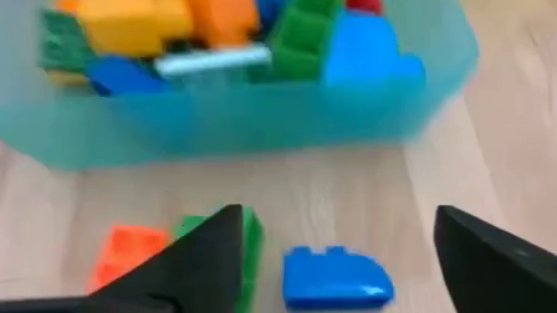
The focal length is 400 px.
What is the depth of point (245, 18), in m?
0.241
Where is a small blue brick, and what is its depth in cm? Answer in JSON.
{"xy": [335, 281], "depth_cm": 16.6}
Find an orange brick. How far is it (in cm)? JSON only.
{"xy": [136, 242], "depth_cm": 18.7}
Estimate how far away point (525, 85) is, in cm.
26.1
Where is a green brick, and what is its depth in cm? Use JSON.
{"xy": [67, 54], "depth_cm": 22.7}
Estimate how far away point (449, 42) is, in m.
0.218
